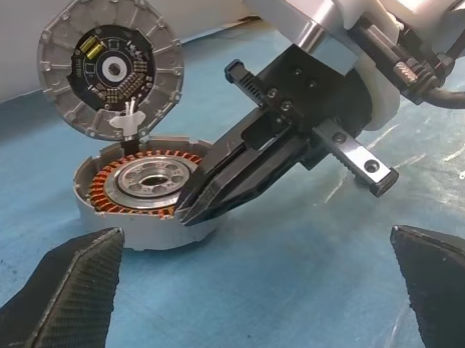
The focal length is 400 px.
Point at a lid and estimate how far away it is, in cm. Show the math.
Location: (109, 55)
Opposite edges: (59, 14), (163, 117)
Size in the image = √((163 - 59)² + (117 - 14)²) = 146 px
Real size ≈ 8.1 cm
Distance = focal length · real size / size in the image = 400 · 8.1 / 146 = 22.2 cm
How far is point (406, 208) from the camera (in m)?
0.238
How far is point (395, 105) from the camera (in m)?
0.182
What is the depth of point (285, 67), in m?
0.183
